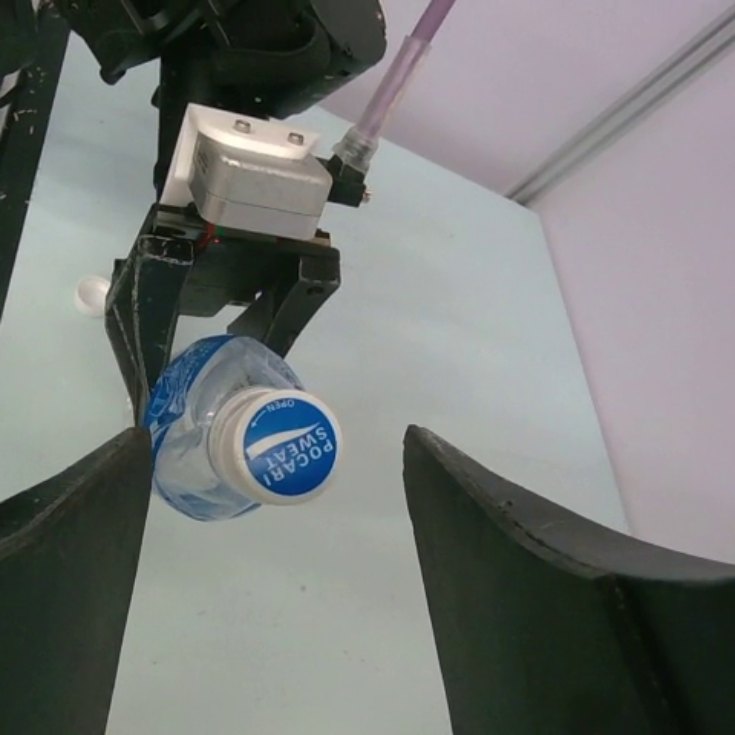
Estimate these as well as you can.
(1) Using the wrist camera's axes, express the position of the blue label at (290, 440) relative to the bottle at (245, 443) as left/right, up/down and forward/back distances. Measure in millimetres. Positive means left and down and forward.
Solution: -11, -1, 1
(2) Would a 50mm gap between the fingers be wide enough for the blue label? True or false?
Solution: True.
